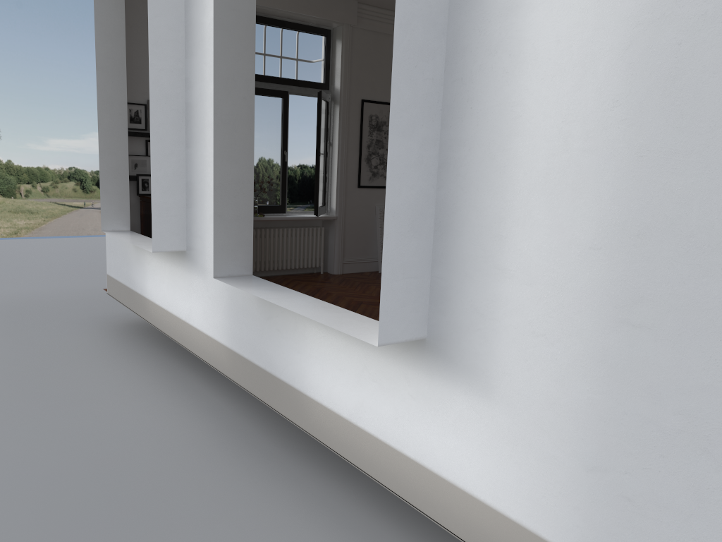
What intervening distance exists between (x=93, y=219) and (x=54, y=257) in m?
2.53

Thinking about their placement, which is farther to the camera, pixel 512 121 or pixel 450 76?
pixel 450 76

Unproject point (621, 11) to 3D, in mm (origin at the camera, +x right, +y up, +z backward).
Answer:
(876, 917, -2102)

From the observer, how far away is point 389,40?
31.3 ft

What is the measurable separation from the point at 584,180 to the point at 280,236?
23.6ft

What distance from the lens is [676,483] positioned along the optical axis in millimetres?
2072

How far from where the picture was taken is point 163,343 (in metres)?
7.11

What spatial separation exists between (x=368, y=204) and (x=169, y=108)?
499cm

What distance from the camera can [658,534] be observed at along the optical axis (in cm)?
214

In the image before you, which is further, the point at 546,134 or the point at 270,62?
the point at 270,62

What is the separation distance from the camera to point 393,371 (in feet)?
10.7

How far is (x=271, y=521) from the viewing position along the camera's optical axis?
369cm

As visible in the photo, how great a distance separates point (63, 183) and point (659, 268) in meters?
10.2

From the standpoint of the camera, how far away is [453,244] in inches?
111

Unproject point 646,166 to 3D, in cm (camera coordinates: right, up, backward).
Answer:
(95, 39, -207)

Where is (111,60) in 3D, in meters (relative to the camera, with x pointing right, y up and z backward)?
(-2.53, 2.28, -6.36)

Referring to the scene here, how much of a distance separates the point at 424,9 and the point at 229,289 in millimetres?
2780

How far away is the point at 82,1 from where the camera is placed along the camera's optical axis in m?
9.96

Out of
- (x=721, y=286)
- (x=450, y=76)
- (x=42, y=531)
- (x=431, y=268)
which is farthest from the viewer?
(x=42, y=531)

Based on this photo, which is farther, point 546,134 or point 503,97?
point 503,97

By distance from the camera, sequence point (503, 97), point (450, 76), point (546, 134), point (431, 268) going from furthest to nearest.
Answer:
1. point (431, 268)
2. point (450, 76)
3. point (503, 97)
4. point (546, 134)

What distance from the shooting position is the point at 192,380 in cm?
596

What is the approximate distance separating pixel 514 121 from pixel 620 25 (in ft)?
1.69
